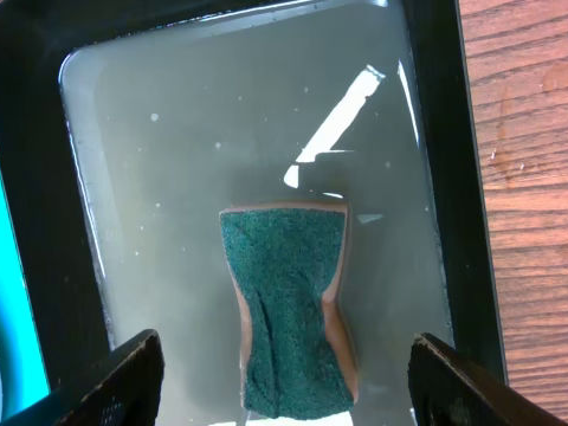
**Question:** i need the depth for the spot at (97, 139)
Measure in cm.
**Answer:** 19.2 centimetres.

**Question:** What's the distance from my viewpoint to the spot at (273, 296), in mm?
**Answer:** 162 millimetres.

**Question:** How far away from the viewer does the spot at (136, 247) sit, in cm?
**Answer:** 19.5 centimetres.

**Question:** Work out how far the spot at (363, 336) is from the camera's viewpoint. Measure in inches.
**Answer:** 7.4 inches.

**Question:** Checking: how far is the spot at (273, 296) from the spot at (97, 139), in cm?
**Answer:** 11.9 centimetres.

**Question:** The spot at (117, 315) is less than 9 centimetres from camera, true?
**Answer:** Nope.

